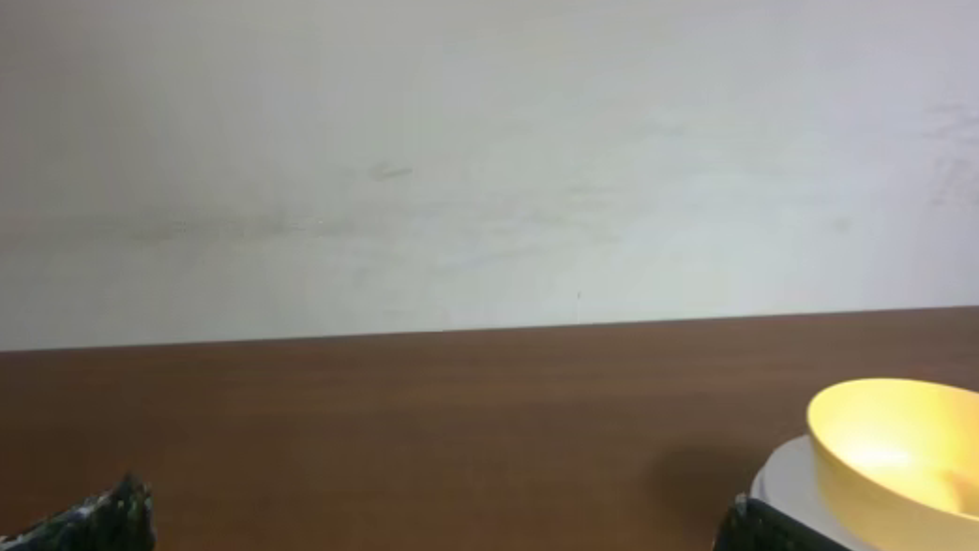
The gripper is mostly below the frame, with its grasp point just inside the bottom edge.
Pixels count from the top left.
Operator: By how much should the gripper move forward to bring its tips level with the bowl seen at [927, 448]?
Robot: Approximately 20.4 cm.
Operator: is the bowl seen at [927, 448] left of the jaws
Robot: No.
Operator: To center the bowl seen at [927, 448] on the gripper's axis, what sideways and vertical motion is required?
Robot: Right: 27.6 cm and down: 15.0 cm.
